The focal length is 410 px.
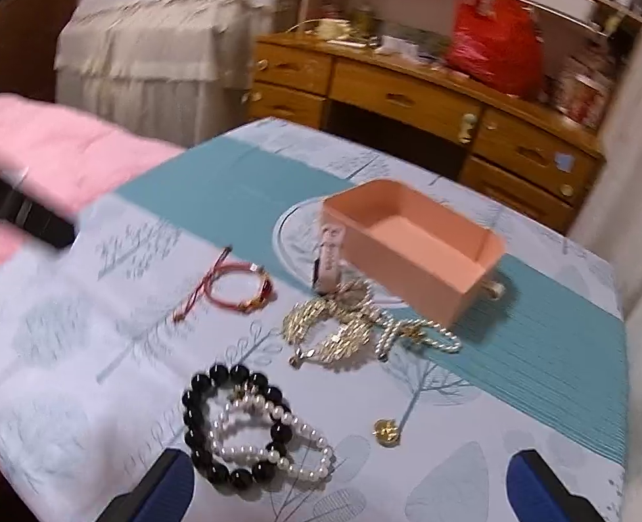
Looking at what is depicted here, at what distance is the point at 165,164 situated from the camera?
21.90 inches

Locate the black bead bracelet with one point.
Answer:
(231, 425)

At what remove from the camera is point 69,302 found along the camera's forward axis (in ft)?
1.09

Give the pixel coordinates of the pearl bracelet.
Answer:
(277,438)

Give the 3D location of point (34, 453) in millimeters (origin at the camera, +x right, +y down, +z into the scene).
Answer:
(-215, 126, 214)

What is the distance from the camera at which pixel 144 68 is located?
150.1 centimetres

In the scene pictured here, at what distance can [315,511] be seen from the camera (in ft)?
0.71

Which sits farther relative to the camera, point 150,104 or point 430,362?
point 150,104

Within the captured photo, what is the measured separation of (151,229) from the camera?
42.8 centimetres

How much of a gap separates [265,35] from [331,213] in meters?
1.22

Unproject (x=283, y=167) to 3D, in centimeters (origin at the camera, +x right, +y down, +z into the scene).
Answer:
(-5.5, -13.6, 57.4)

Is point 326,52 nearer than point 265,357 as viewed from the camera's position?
No

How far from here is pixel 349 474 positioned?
0.24 meters

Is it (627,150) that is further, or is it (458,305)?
(627,150)

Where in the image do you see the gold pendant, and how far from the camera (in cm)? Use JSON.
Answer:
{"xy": [387, 432], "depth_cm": 26.5}

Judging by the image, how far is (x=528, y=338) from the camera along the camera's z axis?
36.4 centimetres

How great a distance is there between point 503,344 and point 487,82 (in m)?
1.07

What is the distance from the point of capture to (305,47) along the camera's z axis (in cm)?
122.1

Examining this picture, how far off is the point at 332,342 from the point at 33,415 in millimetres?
254

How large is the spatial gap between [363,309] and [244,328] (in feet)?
0.35
